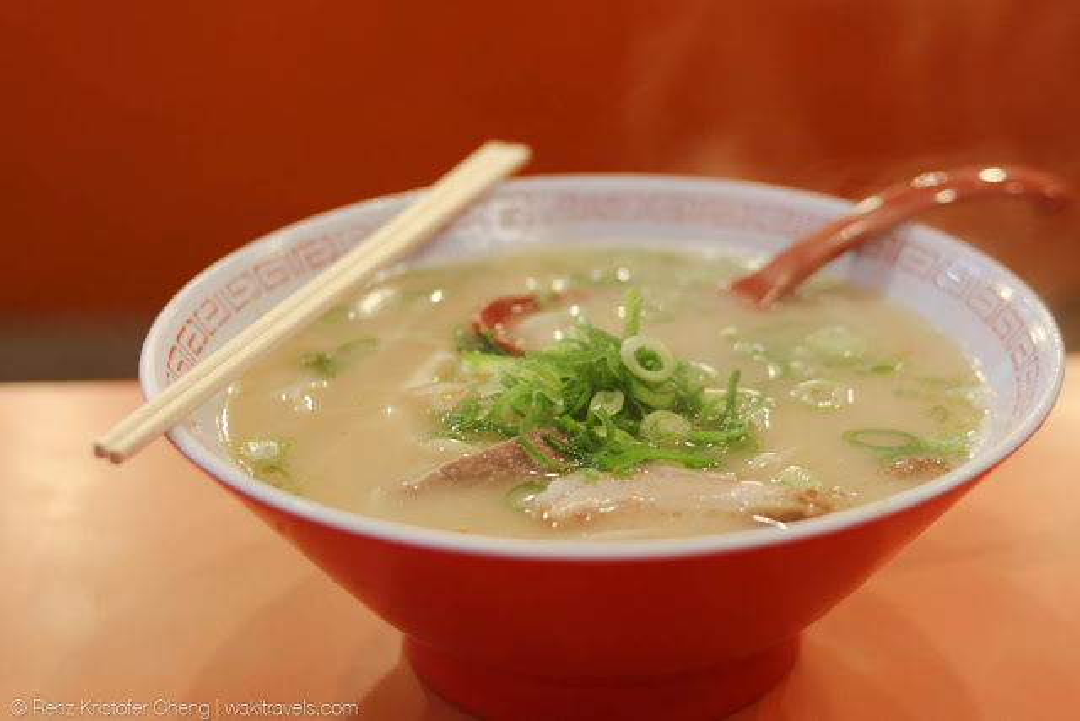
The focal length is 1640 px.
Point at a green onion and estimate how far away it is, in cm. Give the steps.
Position in the image: (603, 402)
Edges: (458, 379), (755, 409)
Apparent span = sqrt((755 - 458)^2 + (409 - 379)^2) = 299 px
Real span: about 6.8 cm
Depth = focal length * real span / apparent span = 1640 * 6.8 / 299 = 37.3 cm
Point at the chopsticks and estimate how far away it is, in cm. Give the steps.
Position in the image: (314, 296)
Edges: (98, 455), (520, 144)
Apparent span = sqrt((520 - 98)^2 + (455 - 144)^2) = 524 px
Real span: about 13.0 cm
Depth = focal length * real span / apparent span = 1640 * 13.0 / 524 = 40.7 cm
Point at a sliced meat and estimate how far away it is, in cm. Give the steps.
Position in the image: (672, 495)
Edges: (534, 498), (827, 498)
Apparent span = 827 - 534 = 293 px
Real span: about 6.1 cm
Depth = focal length * real span / apparent span = 1640 * 6.1 / 293 = 34.1 cm
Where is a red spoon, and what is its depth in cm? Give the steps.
Position in the image: (832, 237)
Edges: (478, 333), (1055, 176)
Apparent span = sqrt((1055 - 478)^2 + (333 - 176)^2) = 598 px
Real span: about 16.6 cm
Depth = focal length * real span / apparent span = 1640 * 16.6 / 598 = 45.5 cm
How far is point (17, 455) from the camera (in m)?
0.458
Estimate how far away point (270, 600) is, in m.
0.390
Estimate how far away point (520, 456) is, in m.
0.357
